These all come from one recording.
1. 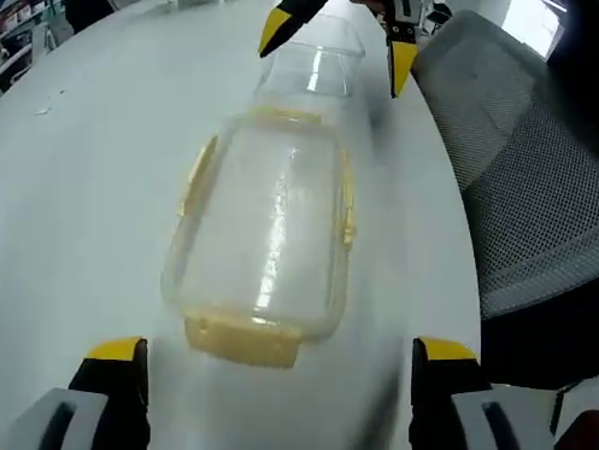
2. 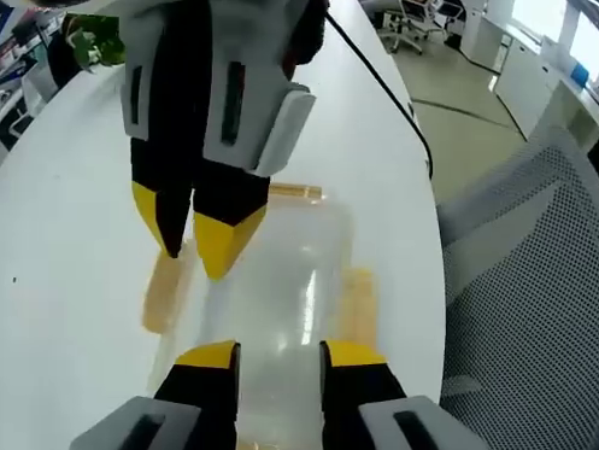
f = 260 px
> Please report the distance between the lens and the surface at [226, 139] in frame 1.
Its depth is about 20.9 centimetres.
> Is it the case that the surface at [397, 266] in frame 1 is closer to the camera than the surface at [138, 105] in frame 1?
Yes.
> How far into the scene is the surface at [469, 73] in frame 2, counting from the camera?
Roughly 218.3 centimetres from the viewpoint.
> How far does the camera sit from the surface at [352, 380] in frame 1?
About 12.7 centimetres from the camera.
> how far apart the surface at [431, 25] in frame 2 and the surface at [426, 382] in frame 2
I'd say 440.2 centimetres.
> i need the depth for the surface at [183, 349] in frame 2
Approximately 19.5 centimetres.
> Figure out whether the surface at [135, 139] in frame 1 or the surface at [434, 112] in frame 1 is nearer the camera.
The surface at [135, 139] in frame 1 is nearer the lens.
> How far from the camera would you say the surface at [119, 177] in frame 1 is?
Approximately 17.9 centimetres.
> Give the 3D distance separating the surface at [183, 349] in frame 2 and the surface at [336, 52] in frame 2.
~58.9 centimetres
